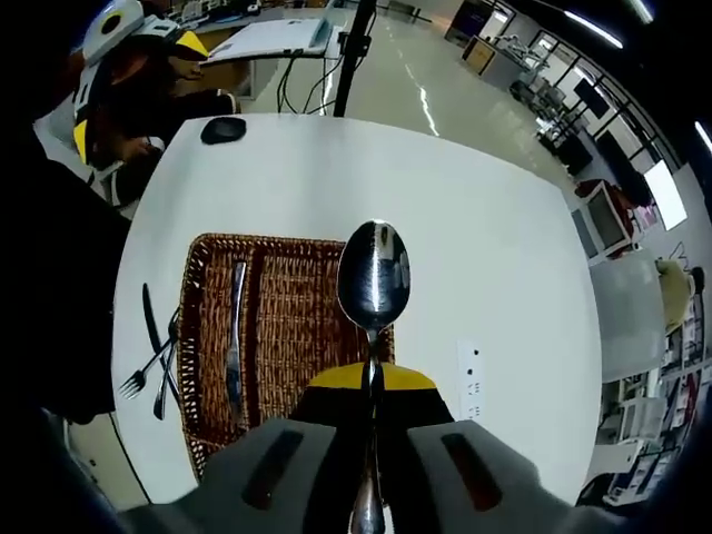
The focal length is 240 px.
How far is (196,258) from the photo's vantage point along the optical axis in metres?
0.242

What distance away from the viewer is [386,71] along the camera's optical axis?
232.5cm

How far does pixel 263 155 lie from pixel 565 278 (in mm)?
767

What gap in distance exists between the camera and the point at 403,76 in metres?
2.381

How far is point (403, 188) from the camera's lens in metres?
0.412

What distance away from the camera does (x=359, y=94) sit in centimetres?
194.9

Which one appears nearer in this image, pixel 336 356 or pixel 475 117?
pixel 336 356

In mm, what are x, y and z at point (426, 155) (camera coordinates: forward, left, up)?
(468, -125, 228)

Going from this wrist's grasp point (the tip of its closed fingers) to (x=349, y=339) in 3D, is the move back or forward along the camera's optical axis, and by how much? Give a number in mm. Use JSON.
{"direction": "forward", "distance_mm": 156}

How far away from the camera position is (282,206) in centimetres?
33.9

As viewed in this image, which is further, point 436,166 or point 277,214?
point 436,166

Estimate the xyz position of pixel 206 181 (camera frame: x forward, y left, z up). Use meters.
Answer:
(0.319, 0.281, 0.134)

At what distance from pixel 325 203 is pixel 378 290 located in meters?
0.262

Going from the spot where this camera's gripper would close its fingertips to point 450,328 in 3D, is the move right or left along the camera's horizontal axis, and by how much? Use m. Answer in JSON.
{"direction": "right", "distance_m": 0.112}

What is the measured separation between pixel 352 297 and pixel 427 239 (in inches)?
11.03

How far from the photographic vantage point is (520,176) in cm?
56.8

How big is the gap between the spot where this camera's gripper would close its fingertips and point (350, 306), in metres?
0.036

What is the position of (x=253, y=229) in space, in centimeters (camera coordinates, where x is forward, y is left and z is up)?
(31.5, 17.1, 4.4)

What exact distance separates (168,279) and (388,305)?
0.328 m

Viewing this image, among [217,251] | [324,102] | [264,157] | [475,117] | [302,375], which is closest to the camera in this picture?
[302,375]

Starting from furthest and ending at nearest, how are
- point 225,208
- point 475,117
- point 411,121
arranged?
point 475,117
point 411,121
point 225,208

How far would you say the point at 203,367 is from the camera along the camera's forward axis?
0.730 ft

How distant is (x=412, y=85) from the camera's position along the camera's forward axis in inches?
91.44

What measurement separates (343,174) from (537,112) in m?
6.186

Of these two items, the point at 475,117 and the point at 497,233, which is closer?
the point at 497,233

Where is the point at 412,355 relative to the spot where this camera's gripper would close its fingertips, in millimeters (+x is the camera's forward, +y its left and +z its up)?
(179, -49, -79)

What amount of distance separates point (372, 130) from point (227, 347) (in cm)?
48.0
